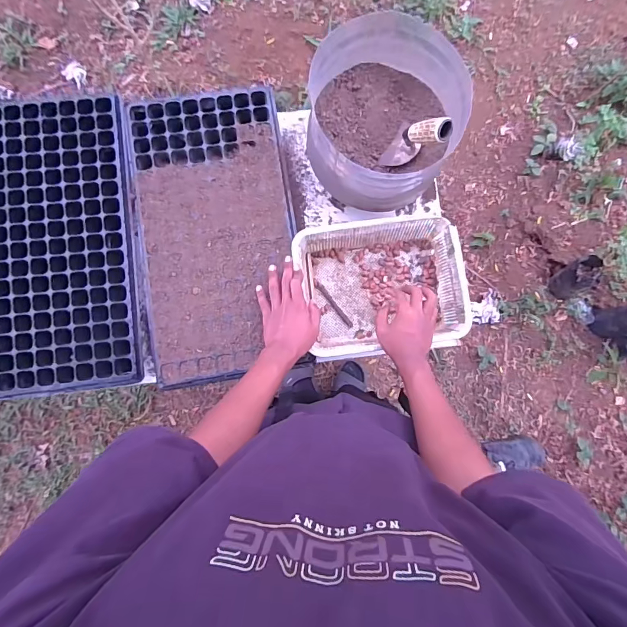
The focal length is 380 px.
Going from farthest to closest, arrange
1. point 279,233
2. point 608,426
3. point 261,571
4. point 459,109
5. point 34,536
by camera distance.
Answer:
point 608,426 → point 279,233 → point 459,109 → point 34,536 → point 261,571

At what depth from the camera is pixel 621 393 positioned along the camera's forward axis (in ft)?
4.75

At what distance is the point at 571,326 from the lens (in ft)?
4.51

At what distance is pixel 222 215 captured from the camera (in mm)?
694

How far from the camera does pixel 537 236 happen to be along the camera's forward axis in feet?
4.57

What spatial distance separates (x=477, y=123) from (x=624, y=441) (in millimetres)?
1394

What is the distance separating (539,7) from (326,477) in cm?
214.6

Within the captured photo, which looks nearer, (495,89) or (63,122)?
(63,122)

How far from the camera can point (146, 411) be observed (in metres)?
1.47

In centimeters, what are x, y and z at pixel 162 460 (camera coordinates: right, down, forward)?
(-12.6, 12.4, 33.1)

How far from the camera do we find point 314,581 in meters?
0.22

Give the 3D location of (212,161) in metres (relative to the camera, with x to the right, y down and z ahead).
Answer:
(-0.185, -0.281, 0.705)

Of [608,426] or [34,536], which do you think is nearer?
[34,536]

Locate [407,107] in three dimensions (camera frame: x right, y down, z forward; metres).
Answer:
(0.167, -0.364, 0.653)

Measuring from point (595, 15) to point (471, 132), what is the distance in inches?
31.84

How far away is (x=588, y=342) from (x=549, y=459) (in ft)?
1.51

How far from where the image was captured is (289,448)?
34.3cm

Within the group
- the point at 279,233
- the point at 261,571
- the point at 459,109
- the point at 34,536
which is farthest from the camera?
the point at 279,233

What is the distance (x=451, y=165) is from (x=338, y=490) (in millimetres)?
1514

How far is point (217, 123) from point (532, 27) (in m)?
1.65

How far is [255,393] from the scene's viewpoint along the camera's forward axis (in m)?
0.50

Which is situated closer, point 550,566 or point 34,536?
point 550,566

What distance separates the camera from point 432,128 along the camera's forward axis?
50.6 centimetres
